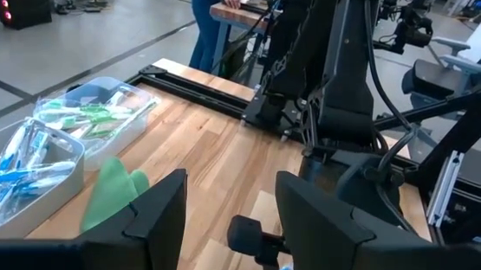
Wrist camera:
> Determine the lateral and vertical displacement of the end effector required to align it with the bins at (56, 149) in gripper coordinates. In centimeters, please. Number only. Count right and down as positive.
(-26, 12)
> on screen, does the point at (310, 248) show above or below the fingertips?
below
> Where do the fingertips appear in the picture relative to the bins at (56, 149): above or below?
below
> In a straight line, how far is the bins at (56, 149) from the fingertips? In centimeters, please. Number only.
44
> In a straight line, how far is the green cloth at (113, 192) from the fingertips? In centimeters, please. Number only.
39
